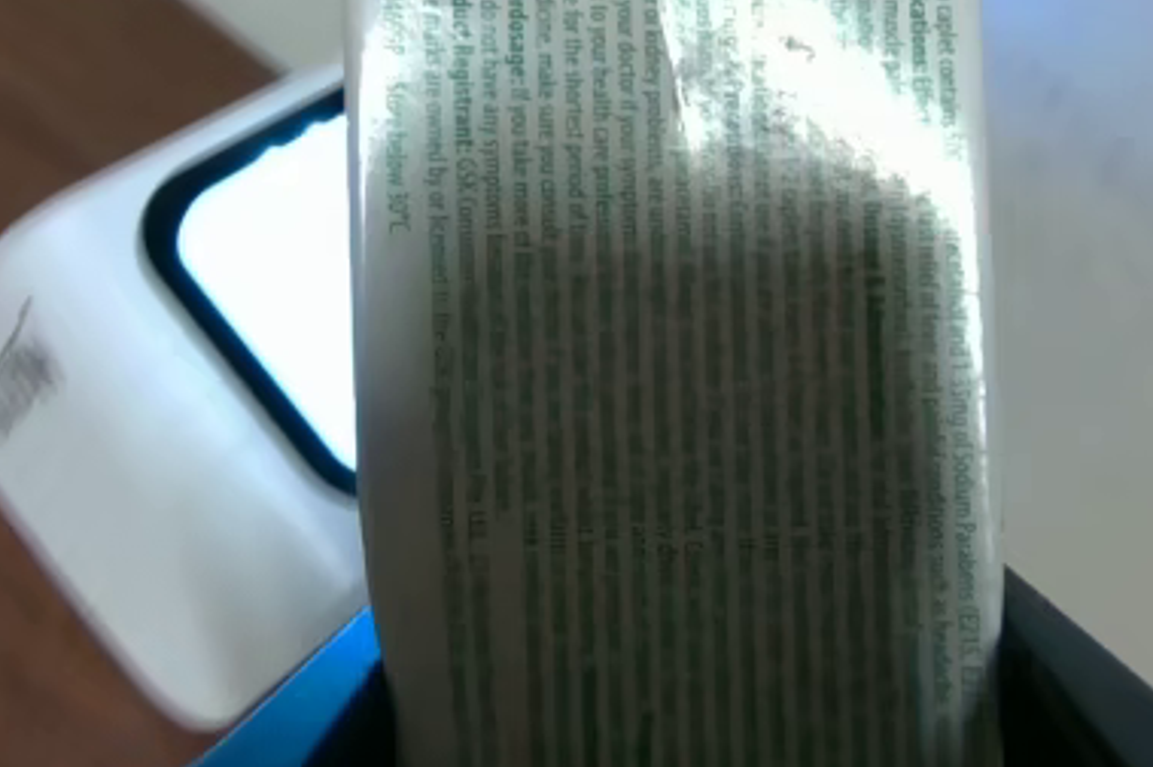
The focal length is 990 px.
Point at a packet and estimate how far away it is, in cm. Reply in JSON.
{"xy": [667, 31], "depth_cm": 7.5}
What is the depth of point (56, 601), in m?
0.19
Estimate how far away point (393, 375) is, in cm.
7.3
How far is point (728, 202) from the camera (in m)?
0.07
